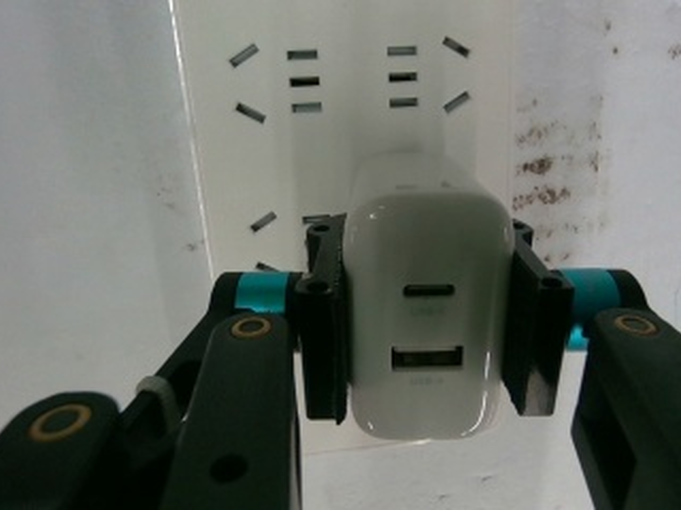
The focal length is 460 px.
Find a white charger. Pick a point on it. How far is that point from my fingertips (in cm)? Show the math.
Where the fingertips would meet: pixel (406, 281), depth ≈ 11.2 cm
White charger: pixel (428, 243), depth ≈ 8.6 cm
Ahead = object depth - fingertip depth = 8.6 - 11.2 = -2.6 cm
Right of the fingertips ≈ 0.2 cm
Down from the fingertips ≈ -0.9 cm
Total distance = √(ahead² + right² + down²) = √((-2.6)² + 0.2² + (-0.9)²) = 2.8 cm
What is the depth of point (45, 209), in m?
0.143
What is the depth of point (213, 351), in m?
0.068
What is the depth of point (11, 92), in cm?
13.3
